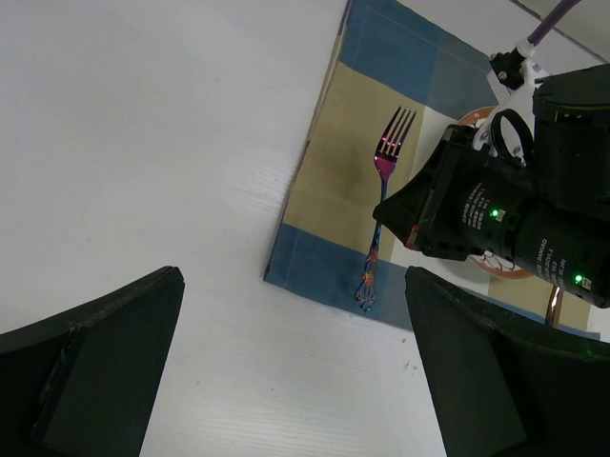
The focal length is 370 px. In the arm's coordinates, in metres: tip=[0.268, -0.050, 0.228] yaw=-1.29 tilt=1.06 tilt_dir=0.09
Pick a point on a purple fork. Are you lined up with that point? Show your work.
Purple fork: at (398, 126)
Spot straight below the gripper: (228, 282)
Gap right in the picture ≈ 0.184 m
Gap up in the picture ≈ 0.176 m
Picture right, in the arm's axes = (cos(yaw), sin(yaw)) = (cos(-1.29), sin(-1.29)) = (0.277, -0.961)
Picture up, in the arm's axes = (-sin(yaw), cos(yaw)) = (0.961, 0.277)
Move = gap right * picture right + gap up * picture up = 0.184 * (0.277, -0.961) + 0.176 * (0.961, 0.277) = (0.220, -0.128) m
New position = tip + move = (0.268, -0.050) + (0.220, -0.128) = (0.488, -0.178) m
Length of the move = sqrt(0.220^2 + (-0.128)^2) = 0.255 m
Lined up (within 0.02 m)? 0.255 >= 0.02, so no
